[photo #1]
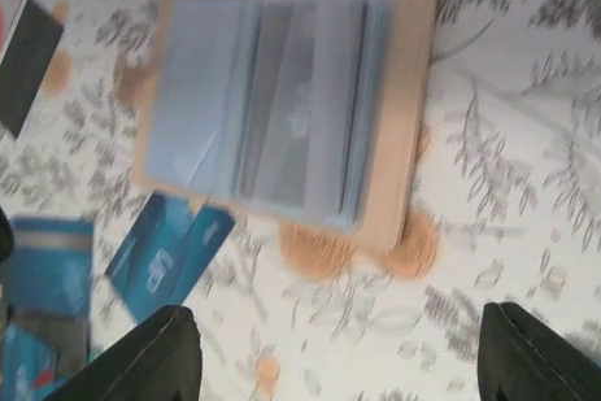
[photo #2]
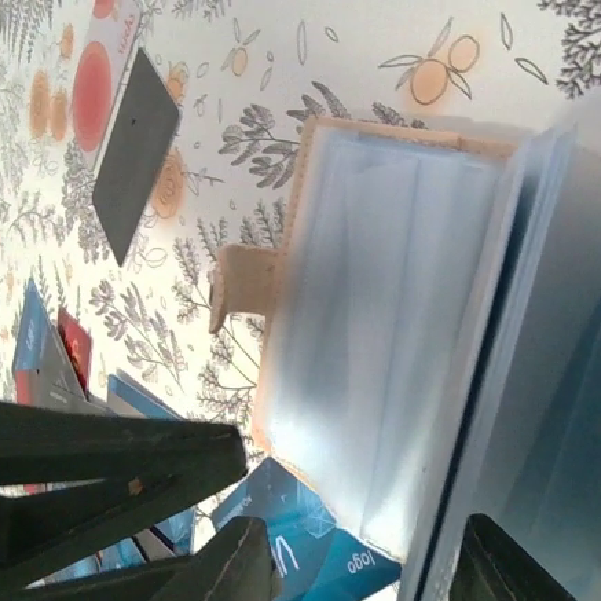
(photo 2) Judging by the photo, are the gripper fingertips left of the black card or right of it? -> Right.
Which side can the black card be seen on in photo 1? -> Left.
